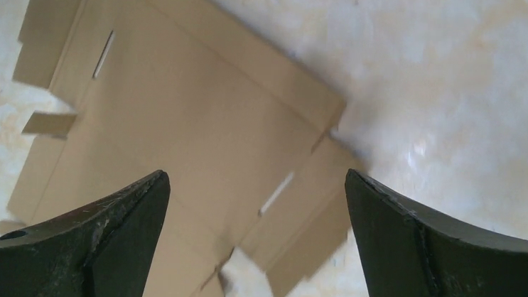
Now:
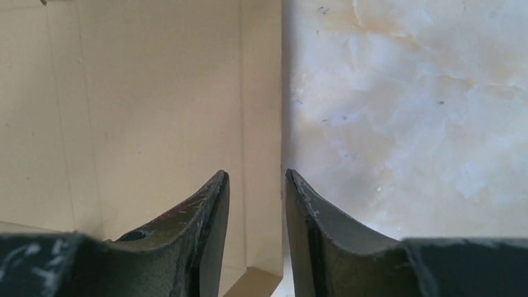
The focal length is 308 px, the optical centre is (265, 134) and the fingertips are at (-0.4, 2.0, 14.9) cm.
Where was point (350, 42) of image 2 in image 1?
out of view
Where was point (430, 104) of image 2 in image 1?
[349, 8]
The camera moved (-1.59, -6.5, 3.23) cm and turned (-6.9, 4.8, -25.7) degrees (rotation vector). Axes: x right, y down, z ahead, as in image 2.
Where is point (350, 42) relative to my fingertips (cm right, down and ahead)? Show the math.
In image 1: out of view, so can't triangulate
Estimated depth ≈ 18.2 cm
Right of the camera = (x − centre x) × depth ÷ focal length = (350 − 265) × 18.2 ÷ 308 = 5.0 cm
Down from the camera = (y − centre y) × depth ÷ focal length = (42 − 134) × 18.2 ÷ 308 = -5.4 cm
Offset = (right, down, depth) − fingertips = (5.0, -5.4, 18.2) − (-0.4, 2.0, 14.9) = (5.4, -7.4, 3.3) cm
Between the fingers? no
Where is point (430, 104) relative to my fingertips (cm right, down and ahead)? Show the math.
In image 1: (349, 8)
Lens distortion: small
Without the rotation = (349, 8) rotated by (6.9, -4.8, 25.7) degrees = (381, 13)
Parallax in y = 13 − 104 = -91 px
Pixels from centre = 13 − 134 = -121 px
Depth = (focal length × move down − pixels from centre × move ahead) ÷ parallax = (308 × (-6.5) − (-121) × 3.23) ÷ (-91) = (-2002 − (-390.83)) ÷ (-91) = -1611.17 ÷ (-91) = 17.7 cm
Right of the camera = (x − centre x) × depth ÷ focal length = (430 − 265) × 17.7 ÷ 308 = 9.5 cm
Down from the camera = (y − centre y) × depth ÷ focal length = (104 − 134) × 17.7 ÷ 308 = -1.7 cm
Offset = (right, down, depth) − fingertips = (9.5, -1.7, 17.7) − (-0.4, 2.0, 14.9) = (9.9, -3.7, 2.8) cm
Between the fingers? no
